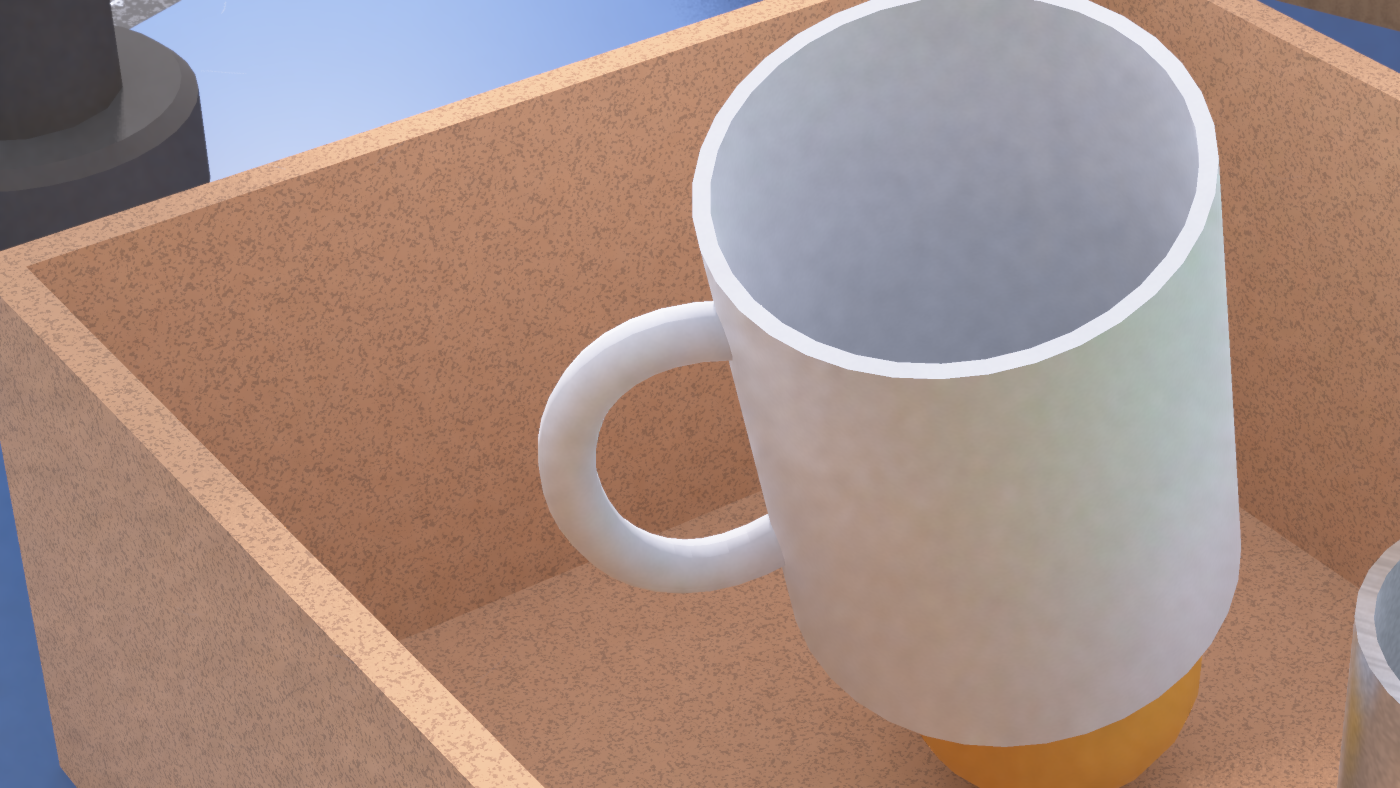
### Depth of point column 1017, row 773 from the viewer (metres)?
0.596 m

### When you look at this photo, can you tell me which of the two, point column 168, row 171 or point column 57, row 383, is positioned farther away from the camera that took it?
point column 168, row 171

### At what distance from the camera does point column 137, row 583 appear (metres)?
0.557 m

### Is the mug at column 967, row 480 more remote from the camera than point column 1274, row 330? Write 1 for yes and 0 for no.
0

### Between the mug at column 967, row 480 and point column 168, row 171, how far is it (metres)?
0.364 m

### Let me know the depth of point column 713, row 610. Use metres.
0.678 m

